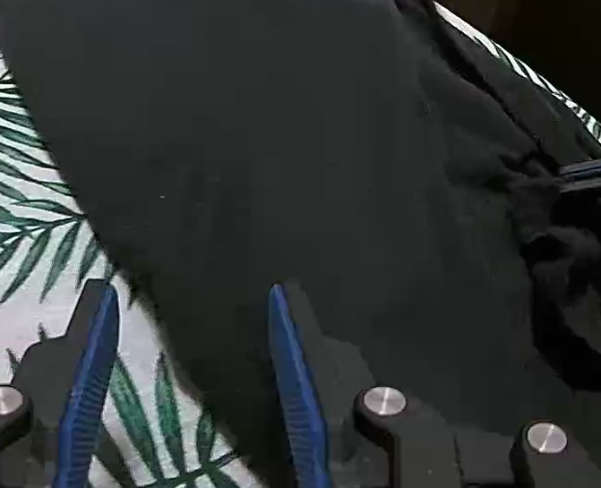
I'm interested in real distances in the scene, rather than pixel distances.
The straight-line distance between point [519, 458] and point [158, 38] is 8.6 in.
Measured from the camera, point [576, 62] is 27.4 in away.
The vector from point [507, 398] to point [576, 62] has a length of 27.1 in.
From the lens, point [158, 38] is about 8.9 in away.
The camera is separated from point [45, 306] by 6.4 in.
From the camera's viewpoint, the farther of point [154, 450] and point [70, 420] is point [154, 450].
